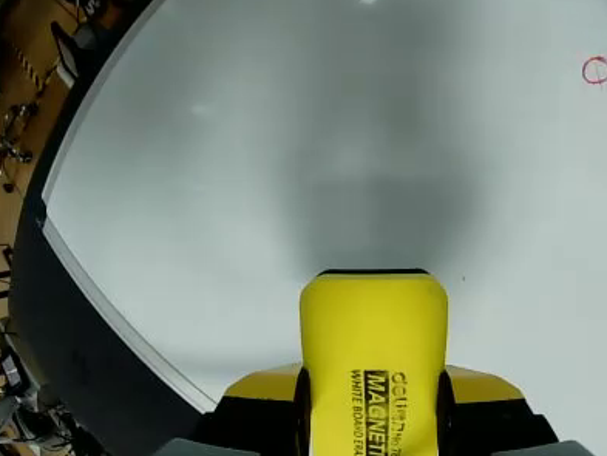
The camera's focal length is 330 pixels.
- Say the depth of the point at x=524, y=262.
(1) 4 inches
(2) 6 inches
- 2
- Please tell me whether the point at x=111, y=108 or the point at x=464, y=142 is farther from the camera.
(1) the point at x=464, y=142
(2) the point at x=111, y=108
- 2
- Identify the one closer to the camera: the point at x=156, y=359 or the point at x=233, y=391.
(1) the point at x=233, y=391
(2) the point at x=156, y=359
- 1
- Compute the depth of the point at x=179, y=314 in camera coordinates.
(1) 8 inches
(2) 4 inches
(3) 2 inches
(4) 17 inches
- 1
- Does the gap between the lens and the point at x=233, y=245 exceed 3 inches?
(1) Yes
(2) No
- 1
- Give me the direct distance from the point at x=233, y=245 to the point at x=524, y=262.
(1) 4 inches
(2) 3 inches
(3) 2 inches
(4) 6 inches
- 4
